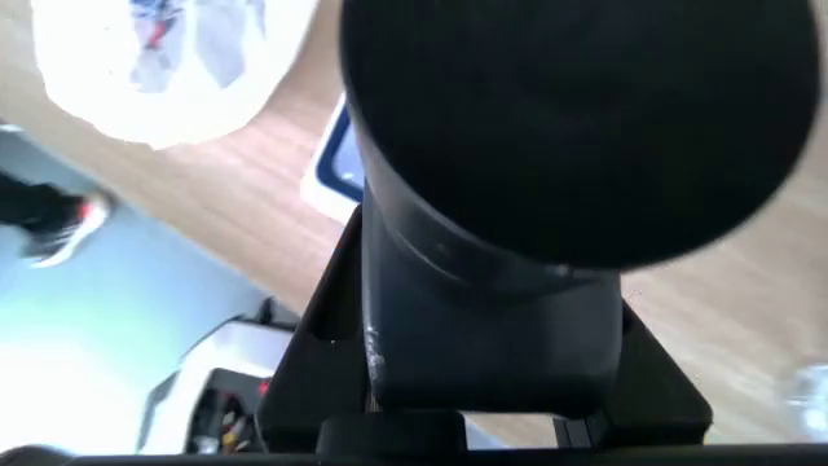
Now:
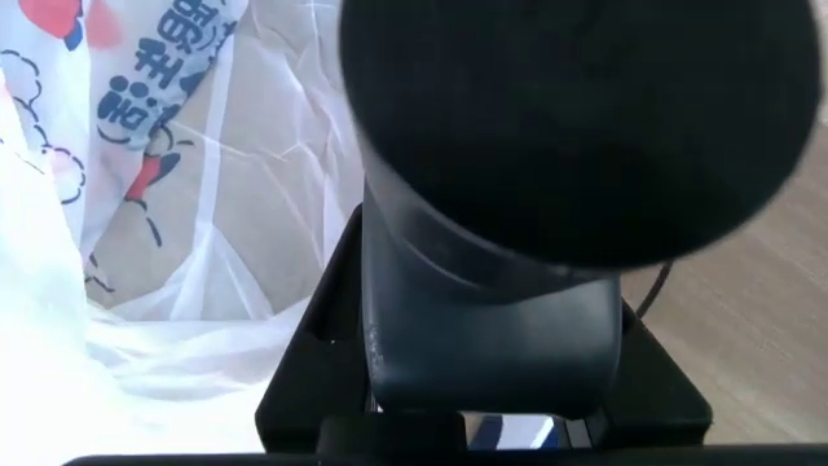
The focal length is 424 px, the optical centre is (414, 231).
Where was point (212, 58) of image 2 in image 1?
out of view
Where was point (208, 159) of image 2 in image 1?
[191, 17]
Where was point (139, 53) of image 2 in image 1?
out of view
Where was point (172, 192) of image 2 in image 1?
[174, 39]
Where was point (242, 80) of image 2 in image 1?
out of view
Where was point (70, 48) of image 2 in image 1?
out of view
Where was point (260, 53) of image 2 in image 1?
out of view
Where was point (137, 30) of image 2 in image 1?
out of view
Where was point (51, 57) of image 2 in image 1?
out of view
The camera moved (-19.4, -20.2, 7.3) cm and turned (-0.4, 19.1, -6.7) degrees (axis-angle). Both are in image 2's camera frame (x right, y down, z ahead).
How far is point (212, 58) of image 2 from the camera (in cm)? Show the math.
Match in image 1: out of view, so can't triangulate
Depth by eye ≈ 25.4 cm
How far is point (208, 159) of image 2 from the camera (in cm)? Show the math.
Match in image 1: (191, 17)
Lens distortion: small
With the camera's turn undone = (191, 17) rotated by (0.4, -19.1, 6.7) degrees = (0, -88)
Shift in y = -88 − 159 = -247 px
Pixels from centre = -88 − 231 = -319 px
Depth = (focal length × move down − pixels from centre × move ahead) / shift = (424 × (-20.2) − (-319) × 7.3) / (-247) = (-8564.8 − (-2328.7)) / (-247) = -6236.1 / (-247) = 25.2 cm
